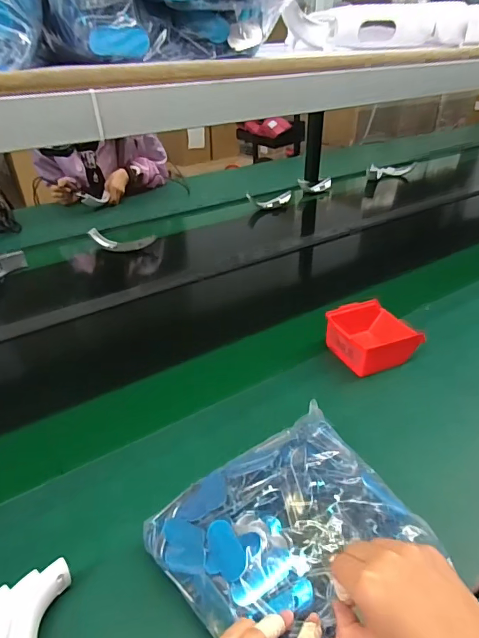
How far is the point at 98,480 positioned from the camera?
52.4 cm

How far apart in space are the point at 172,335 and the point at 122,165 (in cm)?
101.1

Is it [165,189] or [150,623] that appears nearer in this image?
[150,623]

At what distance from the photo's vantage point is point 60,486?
51.1 centimetres

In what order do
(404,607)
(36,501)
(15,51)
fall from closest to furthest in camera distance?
(404,607)
(15,51)
(36,501)

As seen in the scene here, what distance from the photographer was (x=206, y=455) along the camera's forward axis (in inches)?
22.52

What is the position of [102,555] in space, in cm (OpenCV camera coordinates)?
(-15.2, 26.4, 46.1)

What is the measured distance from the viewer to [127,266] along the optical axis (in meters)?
1.63

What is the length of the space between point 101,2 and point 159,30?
0.200 ft

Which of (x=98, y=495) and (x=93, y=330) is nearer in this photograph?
(x=98, y=495)

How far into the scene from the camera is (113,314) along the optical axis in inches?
90.92

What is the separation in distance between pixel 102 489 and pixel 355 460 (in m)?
0.31

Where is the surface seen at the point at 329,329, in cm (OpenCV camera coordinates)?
(15.7, 2.0, 74.2)

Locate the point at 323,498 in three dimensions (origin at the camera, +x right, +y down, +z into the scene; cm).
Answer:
(8.2, 17.5, 40.6)

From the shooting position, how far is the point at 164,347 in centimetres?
238.9

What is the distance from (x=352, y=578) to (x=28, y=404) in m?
1.98

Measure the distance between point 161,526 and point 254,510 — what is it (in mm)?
105

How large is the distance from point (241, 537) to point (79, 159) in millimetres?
1448

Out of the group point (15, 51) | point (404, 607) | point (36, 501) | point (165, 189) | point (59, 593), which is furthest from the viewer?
point (165, 189)

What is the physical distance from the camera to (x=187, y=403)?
29.58 inches

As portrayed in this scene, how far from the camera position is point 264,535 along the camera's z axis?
363 mm

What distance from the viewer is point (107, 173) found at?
149.5 centimetres

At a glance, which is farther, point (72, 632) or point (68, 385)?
point (68, 385)
